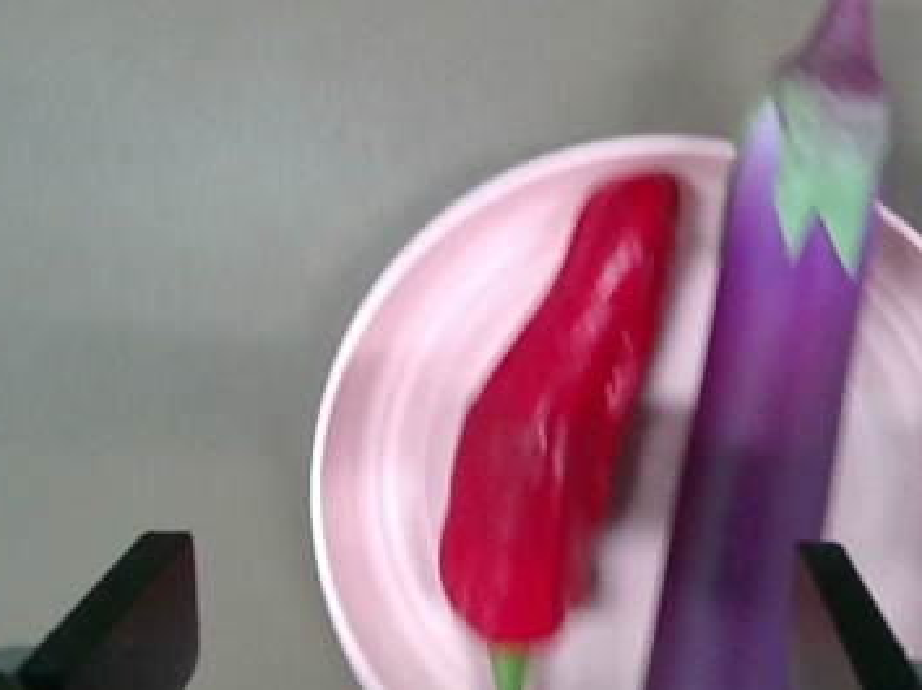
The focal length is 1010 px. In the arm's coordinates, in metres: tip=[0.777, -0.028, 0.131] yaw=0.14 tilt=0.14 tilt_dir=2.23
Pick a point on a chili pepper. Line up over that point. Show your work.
Chili pepper: at (540, 438)
Spot straight below the gripper: (547, 469)
Offset right in the picture ≈ -0.002 m
Offset up in the picture ≈ 0.008 m
Picture right, in the arm's axes = (cos(yaw), sin(yaw)) = (cos(0.14), sin(0.14)) = (0.990, 0.140)
Picture up, in the arm's axes = (-sin(yaw), cos(yaw)) = (-0.140, 0.990)
Move = offset right · picture right + offset up · picture up = -0.002 · (0.990, 0.140) + 0.008 · (-0.140, 0.990) = (-0.003, 0.008) m
Target = tip + move = (0.777, -0.028) + (-0.003, 0.008) = (0.774, -0.020) m
Distance to move = √((-0.003)² + 0.008²) = 0.009 m
Lined up to begin with (within 0.02 m)? 0.009 < 0.02, so yes
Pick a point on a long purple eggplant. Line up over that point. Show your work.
Long purple eggplant: at (800, 220)
Spot straight below the gripper: (547, 469)
Offset right in the picture ≈ 0.061 m
Offset up in the picture ≈ 0.063 m
Picture right, in the arm's axes = (cos(yaw), sin(yaw)) = (cos(0.14), sin(0.14)) = (0.990, 0.140)
Picture up, in the arm's axes = (-sin(yaw), cos(yaw)) = (-0.140, 0.990)
Move = offset right · picture right + offset up · picture up = 0.061 · (0.990, 0.140) + 0.063 · (-0.140, 0.990) = (0.052, 0.071) m
Target = tip + move = (0.777, -0.028) + (0.052, 0.071) = (0.829, 0.043) m
Distance to move = √(0.052² + 0.071²) = 0.088 m
Lined up to begin with (within 0.02 m)? 0.088 ≥ 0.02, so no
